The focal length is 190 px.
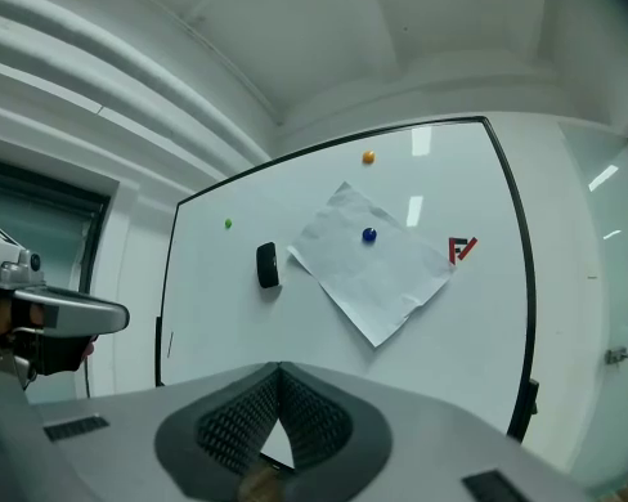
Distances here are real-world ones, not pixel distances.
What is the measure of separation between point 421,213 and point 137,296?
1182 mm

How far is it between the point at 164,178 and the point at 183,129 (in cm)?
37.0

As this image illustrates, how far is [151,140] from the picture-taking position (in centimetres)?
73.8

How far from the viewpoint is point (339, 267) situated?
1.406 ft

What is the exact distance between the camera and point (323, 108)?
1.79 metres

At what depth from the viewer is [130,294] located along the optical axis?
68.3cm

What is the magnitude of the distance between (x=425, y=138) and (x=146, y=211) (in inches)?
48.57

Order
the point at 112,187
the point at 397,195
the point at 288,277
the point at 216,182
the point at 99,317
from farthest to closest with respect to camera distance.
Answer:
1. the point at 216,182
2. the point at 112,187
3. the point at 288,277
4. the point at 397,195
5. the point at 99,317

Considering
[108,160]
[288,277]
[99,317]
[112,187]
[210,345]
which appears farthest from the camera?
[112,187]

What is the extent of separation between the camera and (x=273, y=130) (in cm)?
193.3

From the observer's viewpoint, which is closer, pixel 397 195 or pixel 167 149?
pixel 397 195

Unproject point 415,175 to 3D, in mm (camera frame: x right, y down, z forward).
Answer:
(228, -167, 411)

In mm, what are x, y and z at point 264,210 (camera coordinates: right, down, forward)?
(-145, -122, 560)

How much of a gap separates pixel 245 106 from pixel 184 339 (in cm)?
198.0

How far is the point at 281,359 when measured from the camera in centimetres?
42.5

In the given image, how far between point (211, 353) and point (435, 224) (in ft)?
2.29

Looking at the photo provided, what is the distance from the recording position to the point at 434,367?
12.11 inches

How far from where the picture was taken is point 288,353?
0.42 m

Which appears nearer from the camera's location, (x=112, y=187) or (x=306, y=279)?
(x=306, y=279)

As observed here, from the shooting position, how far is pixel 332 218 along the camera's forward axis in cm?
45.6

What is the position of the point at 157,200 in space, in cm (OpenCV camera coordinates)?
(-87.6, -31.0, 87.7)

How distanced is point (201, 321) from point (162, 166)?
983 mm

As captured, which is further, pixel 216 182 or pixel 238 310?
pixel 216 182
